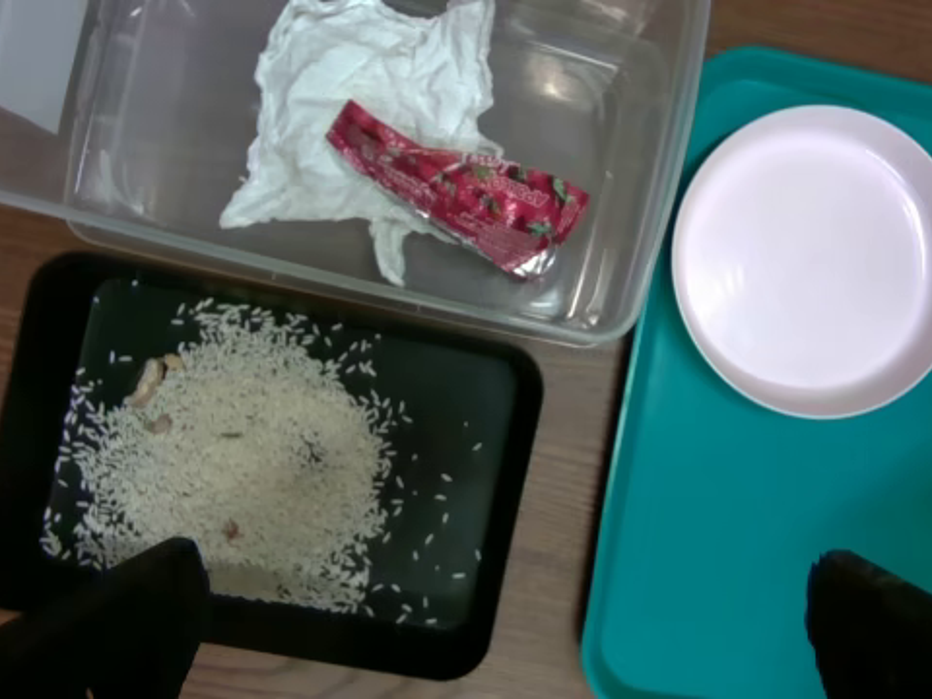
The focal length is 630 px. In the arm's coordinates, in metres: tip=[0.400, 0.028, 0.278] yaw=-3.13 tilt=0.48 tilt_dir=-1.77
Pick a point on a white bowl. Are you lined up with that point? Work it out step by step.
White bowl: at (822, 243)
Spot straight below the gripper: (458, 414)
Offset right in the picture ~ 0.224 m
Offset up in the picture ~ 0.105 m
Picture right, in the arm's axes = (cos(yaw), sin(yaw)) = (cos(-3.13), sin(-3.13)) = (-1.000, -0.012)
Picture up, in the arm's axes = (-sin(yaw), cos(yaw)) = (0.012, -1.000)
Move = offset right * picture right + offset up * picture up = 0.224 * (-1.000, -0.012) + 0.105 * (0.012, -1.000) = (-0.223, -0.108) m
Goal = tip + move = (0.400, 0.028) + (-0.223, -0.108) = (0.177, -0.080) m
Length of the move = sqrt((-0.223)**2 + (-0.108)**2) = 0.248 m
Lined up (within 0.02 m)? 0.248 >= 0.02, so no
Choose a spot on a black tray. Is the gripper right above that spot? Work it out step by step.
Black tray: at (466, 381)
Spot straight below the gripper: (458, 414)
Offset right in the picture ~ 0.004 m
Offset up in the picture ~ 0.019 m
Picture right, in the arm's axes = (cos(yaw), sin(yaw)) = (cos(-3.13), sin(-3.13)) = (-1.000, -0.012)
Picture up, in the arm's axes = (-sin(yaw), cos(yaw)) = (0.012, -1.000)
Move = offset right * picture right + offset up * picture up = 0.004 * (-1.000, -0.012) + 0.019 * (0.012, -1.000) = (-0.004, -0.019) m
Goal = tip + move = (0.400, 0.028) + (-0.004, -0.019) = (0.396, 0.009) m
Length of the move = sqrt((-0.004)**2 + (-0.019)**2) = 0.019 m
Lined up (within 0.02 m)? 0.019 < 0.02, so yes
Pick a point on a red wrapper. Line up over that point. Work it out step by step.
Red wrapper: at (511, 210)
Spot straight below the gripper: (458, 414)
Offset right in the picture ~ 0.026 m
Offset up in the picture ~ 0.112 m
Picture right, in the arm's axes = (cos(yaw), sin(yaw)) = (cos(-3.13), sin(-3.13)) = (-1.000, -0.012)
Picture up, in the arm's axes = (-sin(yaw), cos(yaw)) = (0.012, -1.000)
Move = offset right * picture right + offset up * picture up = 0.026 * (-1.000, -0.012) + 0.112 * (0.012, -1.000) = (-0.025, -0.112) m
Goal = tip + move = (0.400, 0.028) + (-0.025, -0.112) = (0.375, -0.084) m
Length of the move = sqrt((-0.025)**2 + (-0.112)**2) = 0.115 m
Lined up before the move (within 0.02 m)? 0.115 >= 0.02, so no
